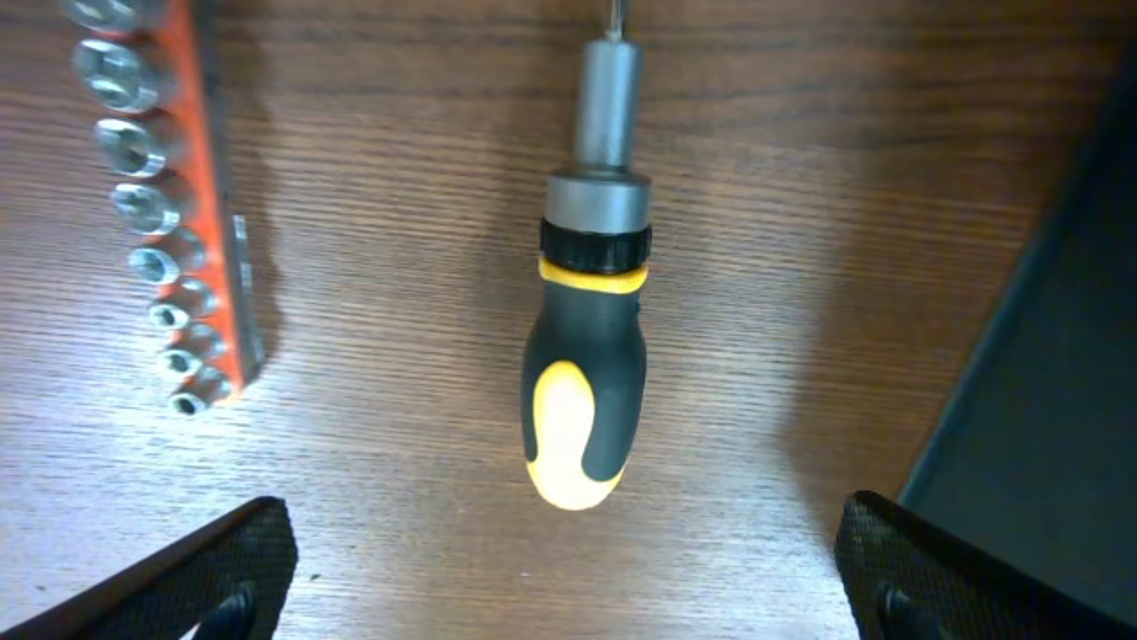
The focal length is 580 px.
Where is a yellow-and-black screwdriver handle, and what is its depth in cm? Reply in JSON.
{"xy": [587, 349], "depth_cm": 12.5}
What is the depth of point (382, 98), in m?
0.127
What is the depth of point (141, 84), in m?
0.107
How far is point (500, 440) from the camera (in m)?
0.171
